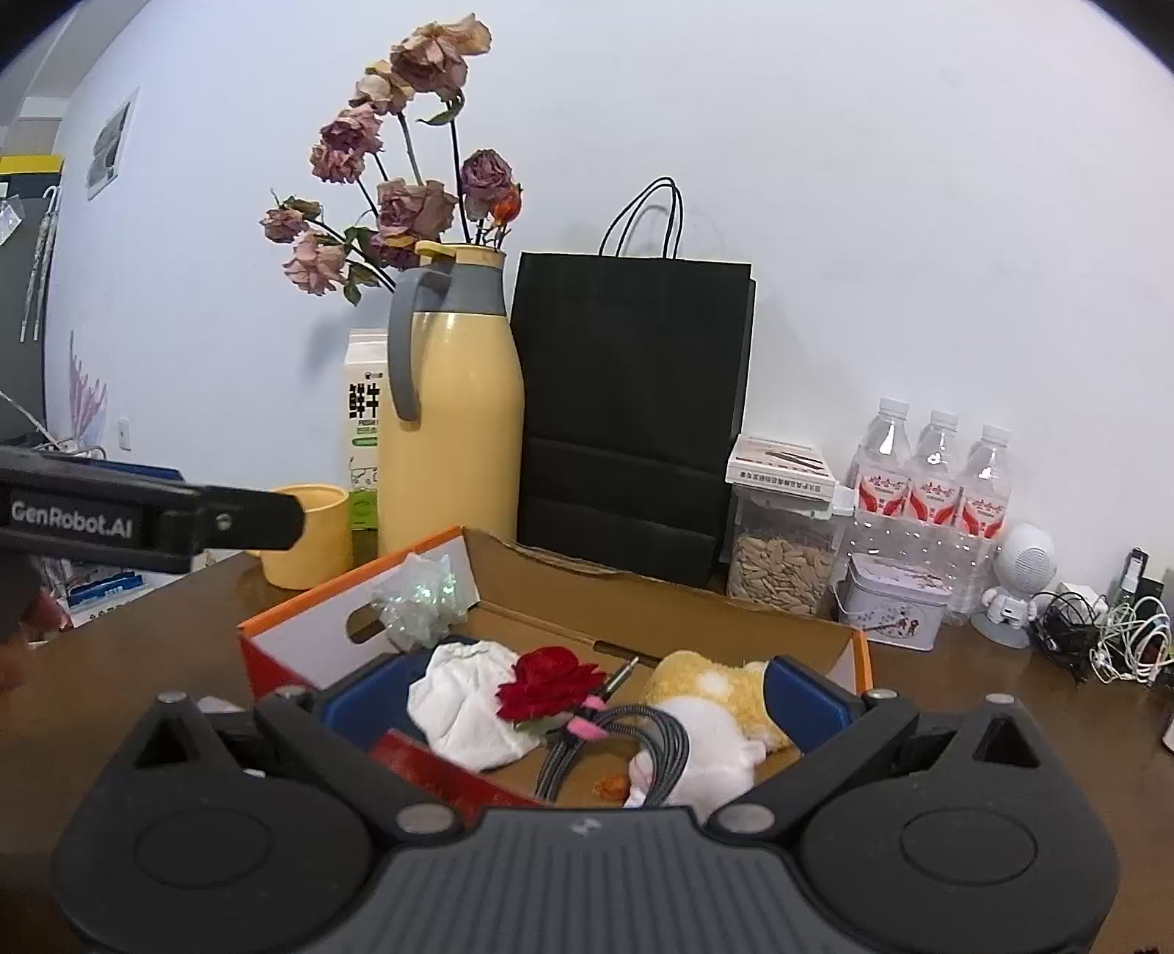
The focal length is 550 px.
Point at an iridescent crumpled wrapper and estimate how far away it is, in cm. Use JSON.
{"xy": [417, 599], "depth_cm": 33.3}
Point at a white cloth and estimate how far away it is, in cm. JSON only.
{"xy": [469, 704], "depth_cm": 29.1}
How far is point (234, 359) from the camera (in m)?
0.879
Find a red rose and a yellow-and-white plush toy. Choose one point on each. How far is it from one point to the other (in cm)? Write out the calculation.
Red rose: at (551, 686), depth: about 28.9 cm
Yellow-and-white plush toy: at (682, 675), depth: about 29.8 cm
Offset in the image plane: about 7.4 cm
Depth offset = 29.8 - 28.9 = 0.9 cm
Total distance = sqrt(offset in the image plane^2 + depth offset^2) = sqrt(7.4^2 + 0.9^2) = 7.5 cm
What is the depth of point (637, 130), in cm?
53.4
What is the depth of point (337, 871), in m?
0.043
